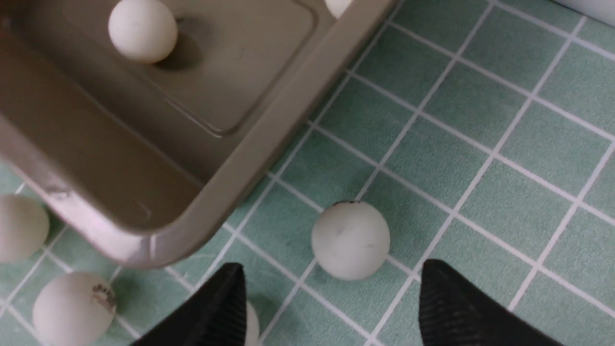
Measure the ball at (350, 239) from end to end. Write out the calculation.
True size ≈ 3.9 cm
Edges: (350, 202), (350, 280)
Size in the image = 280 − 202 = 78 px
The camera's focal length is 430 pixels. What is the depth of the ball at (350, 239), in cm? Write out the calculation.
Depth = focal length × true size ÷ size in the image = 430 × 3.9 ÷ 78 = 21.5 cm
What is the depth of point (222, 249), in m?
0.255
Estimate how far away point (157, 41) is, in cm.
26.3
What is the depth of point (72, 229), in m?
0.275
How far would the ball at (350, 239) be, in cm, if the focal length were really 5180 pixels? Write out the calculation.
Depth = focal length × true size ÷ size in the image = 5180 × 3.9 ÷ 78 = 259.0 cm
